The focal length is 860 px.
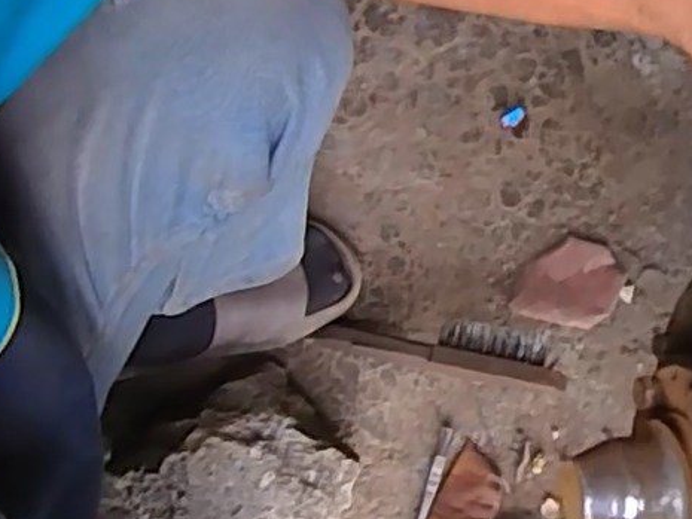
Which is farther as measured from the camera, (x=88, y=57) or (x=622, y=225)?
(x=622, y=225)

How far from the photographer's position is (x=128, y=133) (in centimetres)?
39.2

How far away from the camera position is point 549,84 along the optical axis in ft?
2.96

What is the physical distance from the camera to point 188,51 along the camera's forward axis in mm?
368

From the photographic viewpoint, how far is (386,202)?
33.64 inches

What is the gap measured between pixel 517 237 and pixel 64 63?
0.56m

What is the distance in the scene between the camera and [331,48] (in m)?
0.40

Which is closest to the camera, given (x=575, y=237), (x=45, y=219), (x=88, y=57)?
(x=88, y=57)

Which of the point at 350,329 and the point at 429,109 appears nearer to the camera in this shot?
the point at 350,329

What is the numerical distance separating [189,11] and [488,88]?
0.57 metres

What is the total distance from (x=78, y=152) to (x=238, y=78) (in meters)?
0.09

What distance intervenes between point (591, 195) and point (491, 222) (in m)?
0.11

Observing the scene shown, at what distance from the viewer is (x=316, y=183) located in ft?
2.82

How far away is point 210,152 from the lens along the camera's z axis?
0.40 meters

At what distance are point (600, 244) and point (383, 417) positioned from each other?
278 millimetres

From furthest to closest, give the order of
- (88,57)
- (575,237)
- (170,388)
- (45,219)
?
(575,237) > (170,388) > (45,219) > (88,57)

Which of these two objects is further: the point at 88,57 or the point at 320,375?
the point at 320,375

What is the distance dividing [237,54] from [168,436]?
408mm

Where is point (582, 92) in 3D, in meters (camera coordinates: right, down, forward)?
(0.248, -0.175, 0.905)

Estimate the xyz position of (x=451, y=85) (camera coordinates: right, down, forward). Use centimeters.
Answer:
(10.9, -18.0, 89.0)

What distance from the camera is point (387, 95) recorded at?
2.901 ft

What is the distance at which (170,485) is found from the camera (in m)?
0.67

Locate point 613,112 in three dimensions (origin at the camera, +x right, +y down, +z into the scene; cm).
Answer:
(28.0, -15.4, 90.2)
